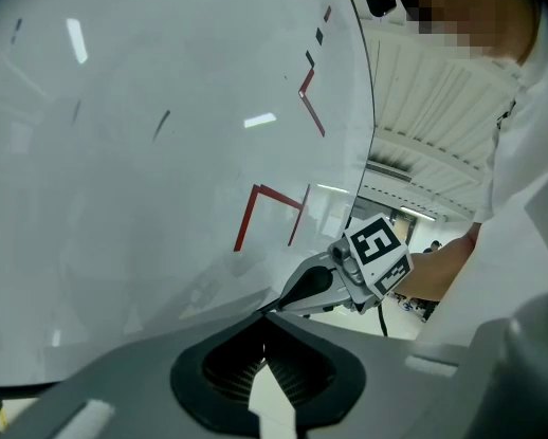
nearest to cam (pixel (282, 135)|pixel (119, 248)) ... Pixel (119, 248)
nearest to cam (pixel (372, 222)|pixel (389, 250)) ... Pixel (389, 250)
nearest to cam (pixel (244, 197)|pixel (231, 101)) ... Pixel (231, 101)
